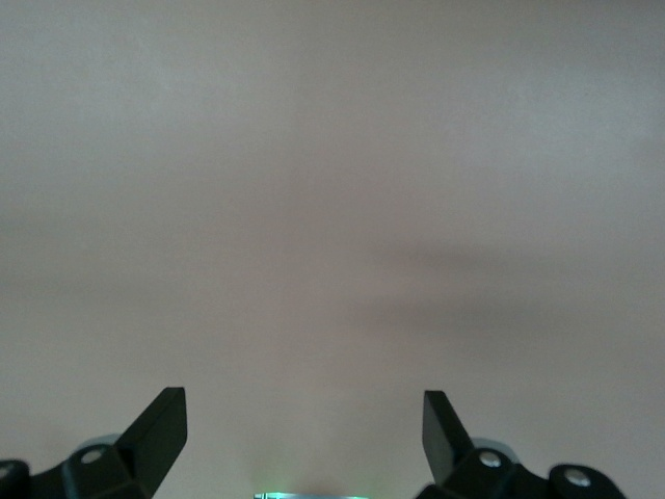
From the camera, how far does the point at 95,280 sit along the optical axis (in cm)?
55.9

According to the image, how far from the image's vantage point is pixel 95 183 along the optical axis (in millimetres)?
526

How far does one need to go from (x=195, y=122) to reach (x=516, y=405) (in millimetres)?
631

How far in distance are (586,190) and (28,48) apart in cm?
73.9

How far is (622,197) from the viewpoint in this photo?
1.816 ft

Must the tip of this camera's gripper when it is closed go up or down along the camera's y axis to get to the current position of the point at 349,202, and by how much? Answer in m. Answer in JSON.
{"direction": "up", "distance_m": 0.126}

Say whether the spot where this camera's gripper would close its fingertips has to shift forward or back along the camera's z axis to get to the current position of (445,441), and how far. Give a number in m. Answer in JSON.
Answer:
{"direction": "back", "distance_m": 0.046}

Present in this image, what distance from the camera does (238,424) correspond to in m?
0.63

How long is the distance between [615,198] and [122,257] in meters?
0.69

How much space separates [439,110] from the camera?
1.709 feet

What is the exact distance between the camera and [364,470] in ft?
2.15

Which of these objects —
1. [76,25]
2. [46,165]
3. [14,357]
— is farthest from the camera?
[14,357]

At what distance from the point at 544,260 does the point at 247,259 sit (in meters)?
0.42

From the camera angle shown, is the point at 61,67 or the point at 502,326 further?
the point at 502,326

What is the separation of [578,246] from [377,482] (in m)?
0.49

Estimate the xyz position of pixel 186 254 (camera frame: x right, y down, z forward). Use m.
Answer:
(-0.205, 0.004, 0.554)

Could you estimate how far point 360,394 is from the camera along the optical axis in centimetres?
62.1

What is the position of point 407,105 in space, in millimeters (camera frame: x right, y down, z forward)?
(94, -188, 518)

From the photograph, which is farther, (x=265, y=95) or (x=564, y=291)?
(x=564, y=291)

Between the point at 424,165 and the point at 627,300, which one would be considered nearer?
the point at 424,165

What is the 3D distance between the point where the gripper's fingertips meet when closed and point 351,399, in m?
0.49

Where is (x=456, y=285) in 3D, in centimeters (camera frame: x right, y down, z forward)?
(17.5, 4.9, 58.0)

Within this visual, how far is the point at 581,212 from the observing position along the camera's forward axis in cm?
55.7

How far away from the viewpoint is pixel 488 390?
2.043 feet

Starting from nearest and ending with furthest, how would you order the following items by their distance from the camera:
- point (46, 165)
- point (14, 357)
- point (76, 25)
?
point (76, 25) < point (46, 165) < point (14, 357)

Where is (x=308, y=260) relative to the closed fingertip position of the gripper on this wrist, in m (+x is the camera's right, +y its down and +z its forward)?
(-0.027, -0.047, 0.401)

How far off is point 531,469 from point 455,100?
1.975 feet
